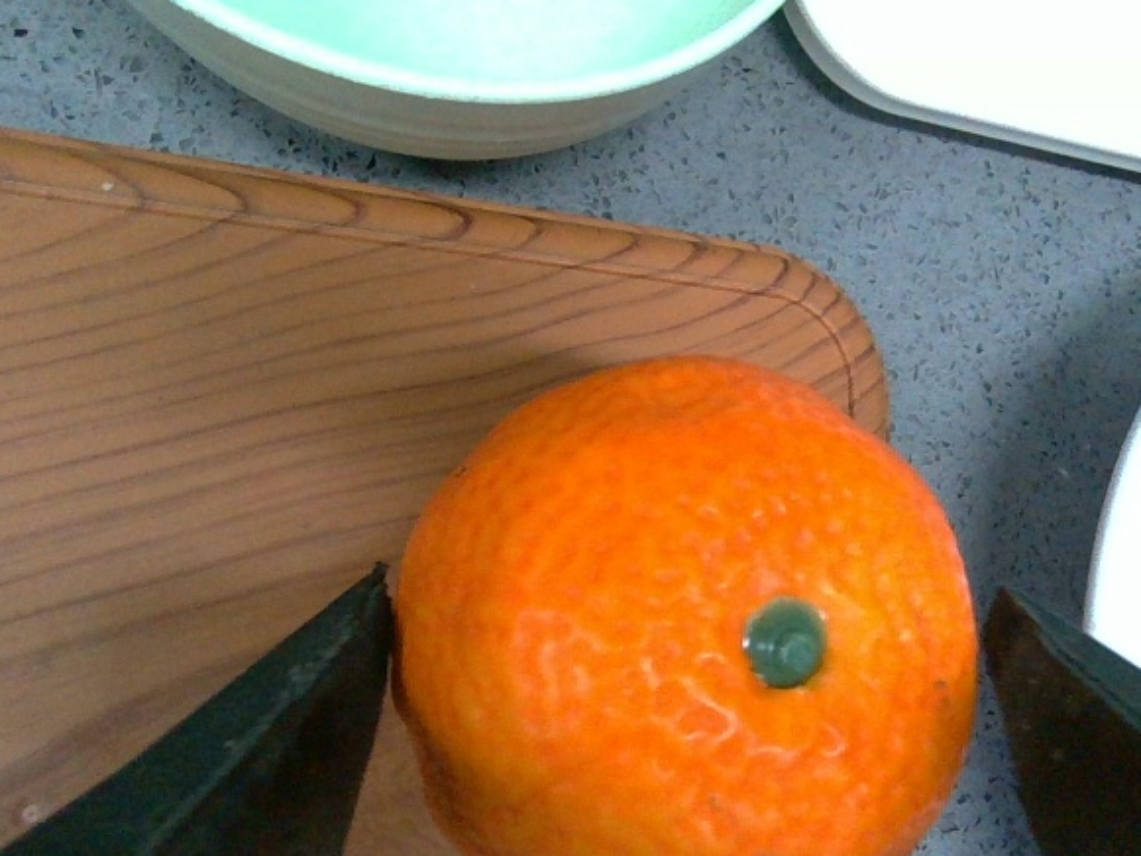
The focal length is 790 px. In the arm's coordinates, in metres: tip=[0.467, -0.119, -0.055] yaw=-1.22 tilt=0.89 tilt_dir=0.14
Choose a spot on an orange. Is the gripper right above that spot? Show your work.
Orange: pixel (619, 766)
Spot straight below the gripper: (686, 607)
Gap right in the picture ≈ -0.015 m
Gap up in the picture ≈ -0.019 m
Picture right, in the arm's axes = (cos(yaw), sin(yaw)) = (cos(-1.22), sin(-1.22)) = (0.344, -0.939)
Picture up, in the arm's axes = (-sin(yaw), cos(yaw)) = (0.939, 0.344)
Move = gap right * picture right + gap up * picture up = -0.015 * (0.344, -0.939) + (-0.019) * (0.939, 0.344) = (-0.023, 0.008) m
Target = tip + move = (0.467, -0.119) + (-0.023, 0.008) = (0.444, -0.111) m
Distance to move = sqrt((-0.023)^2 + 0.008^2) = 0.024 m
Lined up (within 0.02 m)? 0.024 >= 0.02, so no
